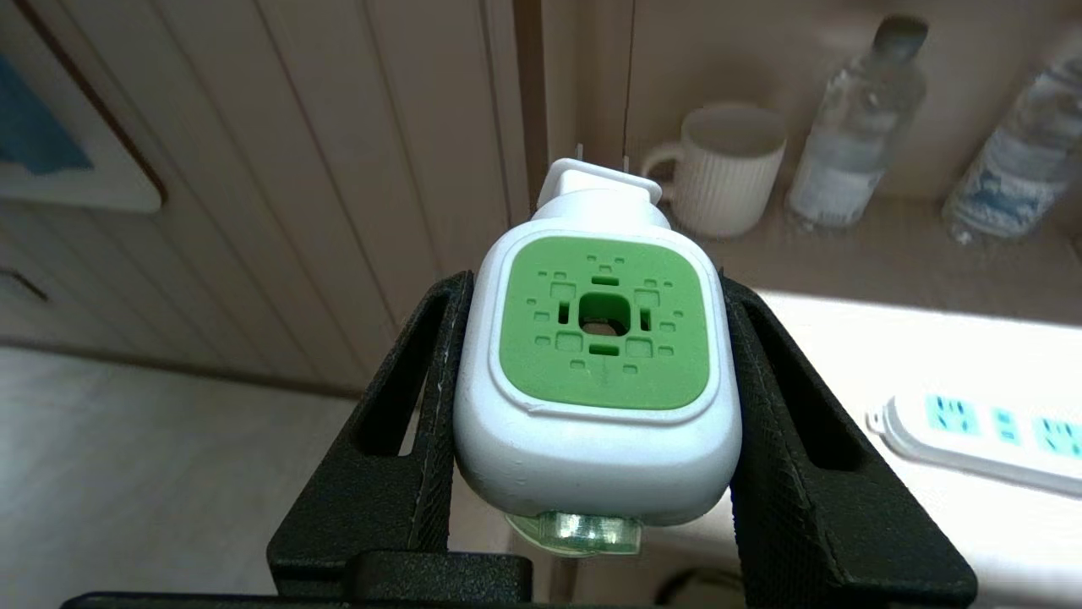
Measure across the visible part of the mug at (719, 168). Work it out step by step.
Actual size ~ 10.9 cm
Endpoints: (657, 147), (772, 187)
Size in pixels = sqrt((772 - 657)**2 + (187 - 147)**2) = 122 px
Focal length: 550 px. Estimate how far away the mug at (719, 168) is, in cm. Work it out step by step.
Depth = focal length * actual size / size in pixels = 550 * 10.9 / 122 = 49.1 cm
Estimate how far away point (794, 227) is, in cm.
53.5
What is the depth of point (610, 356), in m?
0.10
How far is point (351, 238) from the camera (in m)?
0.88
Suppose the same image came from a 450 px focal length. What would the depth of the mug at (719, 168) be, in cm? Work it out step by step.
Depth = focal length * actual size / size in pixels = 450 * 10.9 / 122 = 40.2 cm
